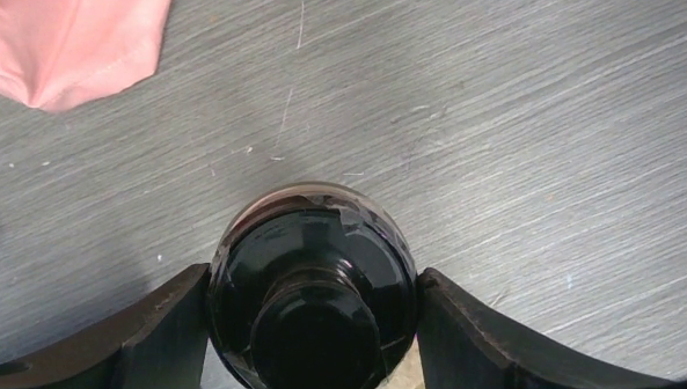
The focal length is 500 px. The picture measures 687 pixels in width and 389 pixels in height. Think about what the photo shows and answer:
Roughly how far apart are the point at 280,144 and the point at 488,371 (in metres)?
0.240

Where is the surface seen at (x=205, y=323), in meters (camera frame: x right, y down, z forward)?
(-0.038, 0.035, 0.134)

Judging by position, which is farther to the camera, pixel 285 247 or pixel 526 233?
pixel 526 233

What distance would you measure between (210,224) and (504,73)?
0.203 metres

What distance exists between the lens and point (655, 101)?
1.040 feet

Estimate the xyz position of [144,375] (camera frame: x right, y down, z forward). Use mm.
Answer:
(-37, 34, 89)

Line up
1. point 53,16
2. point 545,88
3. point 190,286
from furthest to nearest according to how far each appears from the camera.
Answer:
point 545,88, point 53,16, point 190,286

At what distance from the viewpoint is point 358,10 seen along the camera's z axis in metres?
0.308

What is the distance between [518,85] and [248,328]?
25.2 centimetres

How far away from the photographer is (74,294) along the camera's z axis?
30.4 cm

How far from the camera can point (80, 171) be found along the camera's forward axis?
0.302m

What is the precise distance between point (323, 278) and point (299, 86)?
0.704 ft

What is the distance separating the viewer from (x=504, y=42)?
31.2 cm

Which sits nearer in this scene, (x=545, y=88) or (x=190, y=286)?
(x=190, y=286)

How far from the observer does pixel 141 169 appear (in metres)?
0.304

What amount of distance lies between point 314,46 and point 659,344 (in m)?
0.286

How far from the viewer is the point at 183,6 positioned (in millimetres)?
303

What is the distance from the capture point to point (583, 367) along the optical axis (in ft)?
0.244

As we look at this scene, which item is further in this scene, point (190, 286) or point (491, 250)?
point (491, 250)

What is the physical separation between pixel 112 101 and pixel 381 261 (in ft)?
0.800

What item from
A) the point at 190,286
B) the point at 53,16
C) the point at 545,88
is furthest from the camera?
the point at 545,88

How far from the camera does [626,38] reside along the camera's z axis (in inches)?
12.42

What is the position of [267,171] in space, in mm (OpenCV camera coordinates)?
(-47, -14, 308)
